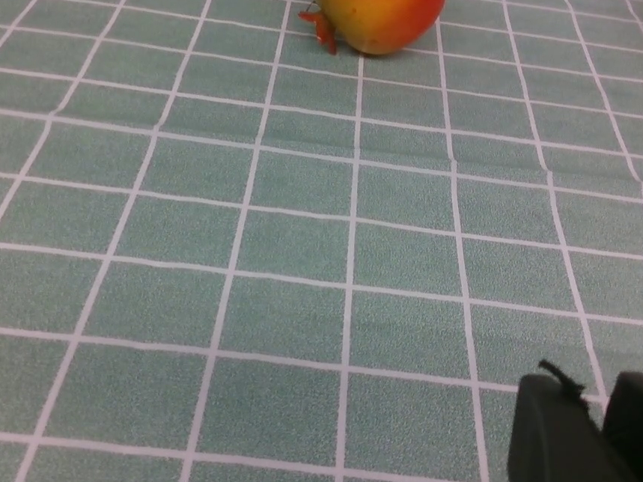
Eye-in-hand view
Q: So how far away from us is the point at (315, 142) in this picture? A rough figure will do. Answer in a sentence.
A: The camera is separated from the point at (315, 142) by 34 centimetres.
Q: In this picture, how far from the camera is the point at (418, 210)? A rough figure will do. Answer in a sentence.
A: From the viewpoint of this photo, the point at (418, 210) is 31 centimetres away.
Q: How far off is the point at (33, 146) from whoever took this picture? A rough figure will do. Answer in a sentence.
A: The distance between the lens and the point at (33, 146) is 31 centimetres.
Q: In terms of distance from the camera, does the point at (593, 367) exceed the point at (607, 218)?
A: nope
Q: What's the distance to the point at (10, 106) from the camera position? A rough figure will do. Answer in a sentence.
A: Measured from the camera, the point at (10, 106) is 33 centimetres away.
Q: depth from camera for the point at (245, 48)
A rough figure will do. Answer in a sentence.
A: From the viewpoint of this photo, the point at (245, 48) is 39 centimetres away.
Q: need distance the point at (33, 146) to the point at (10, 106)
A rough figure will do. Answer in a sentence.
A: Measured point to point, the point at (33, 146) and the point at (10, 106) are 3 centimetres apart.
